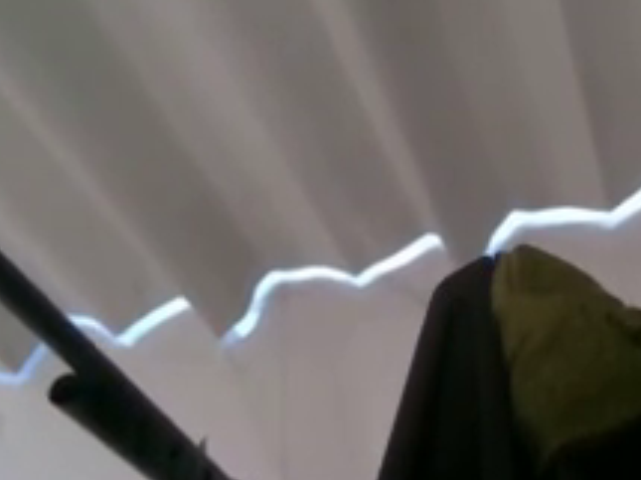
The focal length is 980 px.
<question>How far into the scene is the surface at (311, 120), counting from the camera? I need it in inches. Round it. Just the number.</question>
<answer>53</answer>
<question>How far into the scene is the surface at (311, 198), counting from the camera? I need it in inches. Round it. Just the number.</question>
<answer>57</answer>
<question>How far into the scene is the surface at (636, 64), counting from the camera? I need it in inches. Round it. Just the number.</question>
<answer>50</answer>
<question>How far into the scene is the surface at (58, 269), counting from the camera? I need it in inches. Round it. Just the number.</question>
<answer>62</answer>
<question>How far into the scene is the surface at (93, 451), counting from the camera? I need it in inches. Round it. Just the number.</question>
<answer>62</answer>
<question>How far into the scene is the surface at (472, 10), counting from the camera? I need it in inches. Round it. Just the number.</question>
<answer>48</answer>
